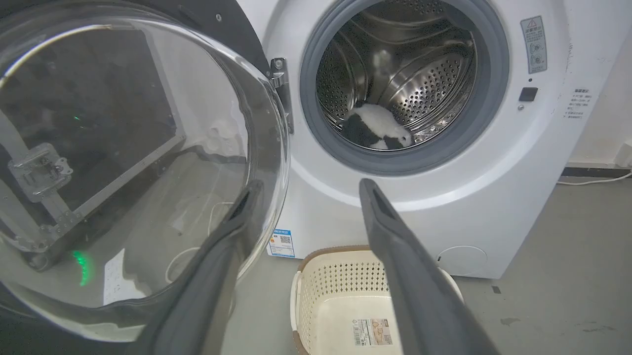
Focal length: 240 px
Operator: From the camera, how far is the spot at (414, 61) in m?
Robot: About 0.702 m
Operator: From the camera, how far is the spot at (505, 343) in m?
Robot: About 0.492 m
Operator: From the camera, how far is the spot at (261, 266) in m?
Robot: About 0.708 m
